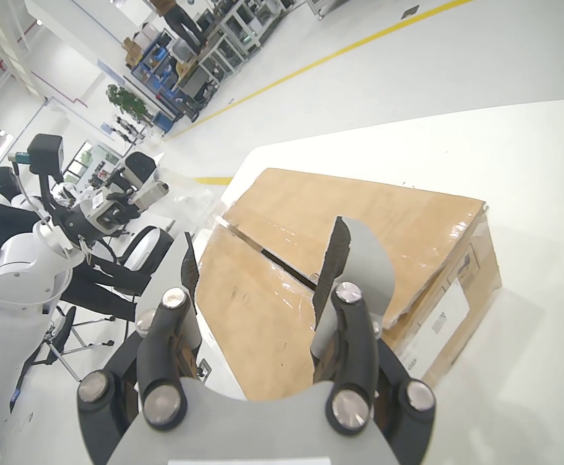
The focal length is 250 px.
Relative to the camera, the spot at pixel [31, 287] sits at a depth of 29.4 cm.
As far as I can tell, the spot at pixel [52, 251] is 30.4 cm from the camera.
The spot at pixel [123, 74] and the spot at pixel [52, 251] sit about 641.3 cm from each other.
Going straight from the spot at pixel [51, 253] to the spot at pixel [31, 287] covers 5.2 cm.
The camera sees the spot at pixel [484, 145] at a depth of 37.0 cm.
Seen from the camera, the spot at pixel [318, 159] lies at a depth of 62.1 cm.
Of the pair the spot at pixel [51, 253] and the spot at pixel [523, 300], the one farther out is the spot at pixel [51, 253].
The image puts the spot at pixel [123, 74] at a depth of 485.4 cm.
